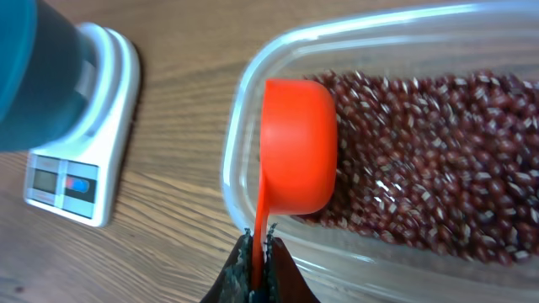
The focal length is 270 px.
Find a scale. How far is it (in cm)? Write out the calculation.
Position in the image: (73, 167)
Endpoints: (62, 216), (104, 27)
Size in the image = √((104 − 62)² + (216 − 27)²) = 194 px
Actual size ≈ 21.3 cm
Distance from the camera = focal length × actual size / size in the image = 270 × 21.3 / 194 = 29.6 cm
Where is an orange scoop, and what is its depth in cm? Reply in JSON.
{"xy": [298, 130], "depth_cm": 10.4}
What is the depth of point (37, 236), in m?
0.34
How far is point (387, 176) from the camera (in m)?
0.15
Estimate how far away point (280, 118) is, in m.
0.10
